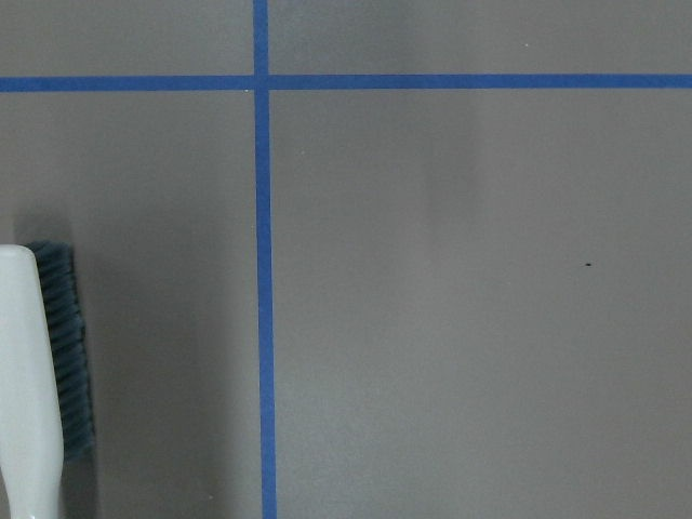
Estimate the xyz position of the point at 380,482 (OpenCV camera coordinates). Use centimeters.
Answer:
(2.3, 15.9, 35.3)

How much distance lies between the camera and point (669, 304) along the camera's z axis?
0.358 m

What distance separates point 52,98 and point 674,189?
17.22 inches

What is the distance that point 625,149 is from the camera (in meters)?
0.354

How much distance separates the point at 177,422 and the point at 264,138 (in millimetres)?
205

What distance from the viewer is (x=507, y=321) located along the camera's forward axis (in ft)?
1.161

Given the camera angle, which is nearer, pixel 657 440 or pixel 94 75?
pixel 94 75

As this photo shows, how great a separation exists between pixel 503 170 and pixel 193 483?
1.011ft

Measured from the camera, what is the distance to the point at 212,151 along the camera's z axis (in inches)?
13.49

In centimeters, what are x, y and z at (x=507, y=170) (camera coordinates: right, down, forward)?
(11.2, -6.2, 35.1)

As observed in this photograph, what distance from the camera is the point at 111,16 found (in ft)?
1.107

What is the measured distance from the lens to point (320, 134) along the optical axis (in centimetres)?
34.5

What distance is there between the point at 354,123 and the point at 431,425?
219 millimetres

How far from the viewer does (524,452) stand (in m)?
0.357

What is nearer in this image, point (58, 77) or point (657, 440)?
point (58, 77)

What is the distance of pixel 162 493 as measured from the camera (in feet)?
1.140

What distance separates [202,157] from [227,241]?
0.060 m

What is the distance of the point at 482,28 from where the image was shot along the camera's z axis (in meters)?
0.347

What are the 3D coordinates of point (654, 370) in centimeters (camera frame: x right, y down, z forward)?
(22.1, 8.1, 35.9)

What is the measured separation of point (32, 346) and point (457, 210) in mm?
281
